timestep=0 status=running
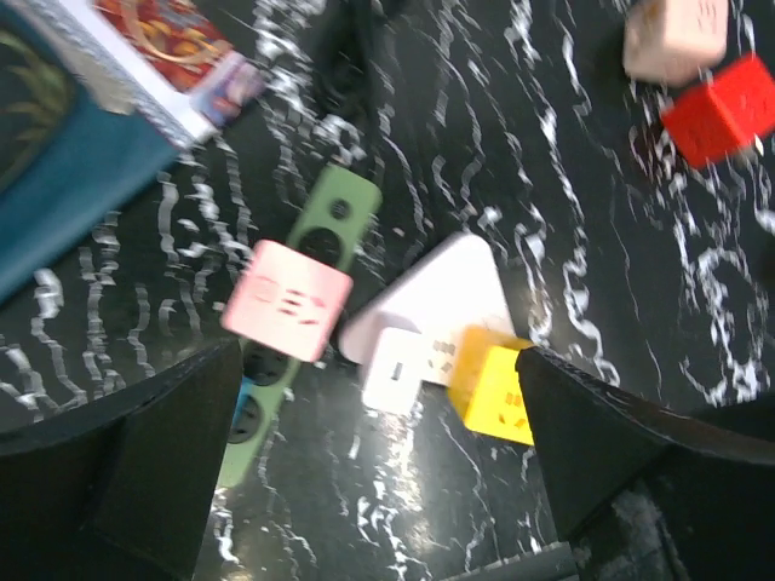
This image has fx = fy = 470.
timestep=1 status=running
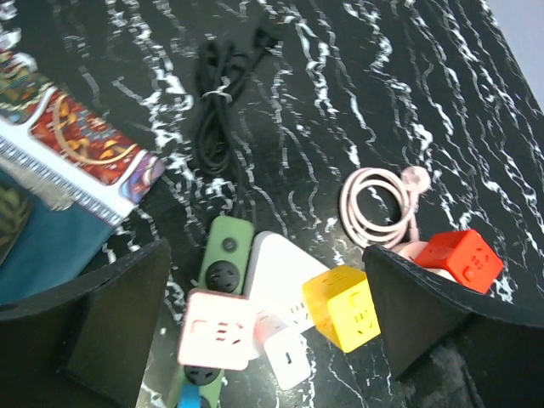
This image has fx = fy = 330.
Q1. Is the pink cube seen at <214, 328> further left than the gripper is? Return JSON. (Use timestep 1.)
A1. {"result": true}

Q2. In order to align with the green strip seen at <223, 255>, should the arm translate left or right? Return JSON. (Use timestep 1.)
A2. {"result": "left"}

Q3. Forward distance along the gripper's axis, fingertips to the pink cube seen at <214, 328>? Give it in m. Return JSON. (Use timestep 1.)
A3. {"result_m": 0.022}

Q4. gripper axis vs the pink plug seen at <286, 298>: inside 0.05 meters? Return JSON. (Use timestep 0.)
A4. {"result": false}

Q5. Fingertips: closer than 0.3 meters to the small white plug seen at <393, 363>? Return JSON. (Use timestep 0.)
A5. {"result": true}

